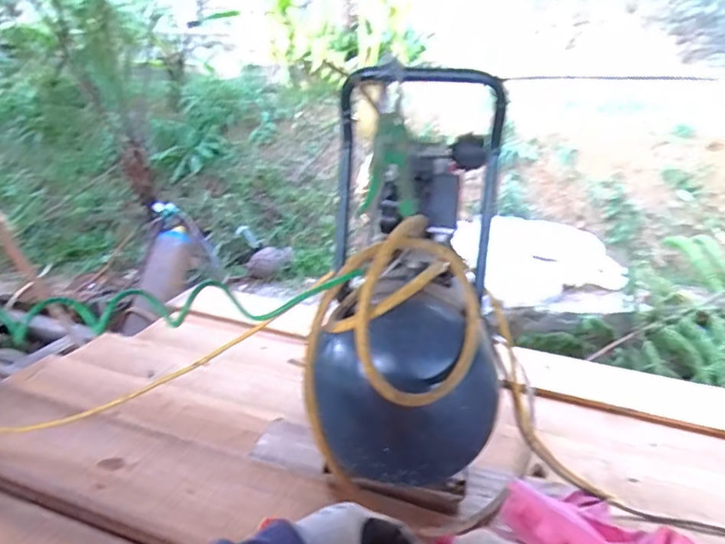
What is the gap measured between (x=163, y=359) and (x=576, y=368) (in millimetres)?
1171

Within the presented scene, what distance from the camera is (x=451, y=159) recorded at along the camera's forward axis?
2.915 ft

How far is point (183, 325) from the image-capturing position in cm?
146.9

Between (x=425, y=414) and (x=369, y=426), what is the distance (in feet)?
0.286

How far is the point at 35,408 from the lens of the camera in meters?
1.093

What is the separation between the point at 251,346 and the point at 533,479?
801 millimetres

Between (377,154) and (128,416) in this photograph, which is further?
(128,416)

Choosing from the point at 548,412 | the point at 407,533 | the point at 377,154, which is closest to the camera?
the point at 407,533

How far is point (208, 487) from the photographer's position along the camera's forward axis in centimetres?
86.7

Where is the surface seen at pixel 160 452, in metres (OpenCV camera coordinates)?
(-0.375, 0.334, 0.932)

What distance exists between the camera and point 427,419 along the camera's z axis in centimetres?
71.9

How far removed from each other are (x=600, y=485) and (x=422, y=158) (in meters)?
0.684

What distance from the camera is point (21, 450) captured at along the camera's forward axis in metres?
0.947

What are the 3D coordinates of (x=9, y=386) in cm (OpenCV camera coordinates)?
(-78.8, 25.5, 110.6)

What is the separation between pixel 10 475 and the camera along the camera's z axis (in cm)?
89.1

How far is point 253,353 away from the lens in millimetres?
1424

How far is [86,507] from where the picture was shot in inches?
32.36

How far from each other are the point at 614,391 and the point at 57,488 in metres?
1.308

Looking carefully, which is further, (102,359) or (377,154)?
(102,359)

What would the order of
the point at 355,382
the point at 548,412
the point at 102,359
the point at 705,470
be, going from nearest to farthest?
the point at 355,382 < the point at 705,470 < the point at 548,412 < the point at 102,359

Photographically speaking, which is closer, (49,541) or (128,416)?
(49,541)

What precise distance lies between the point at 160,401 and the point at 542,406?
88.0 cm

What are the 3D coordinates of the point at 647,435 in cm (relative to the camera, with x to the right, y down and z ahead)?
(63.6, 36.6, 117.1)
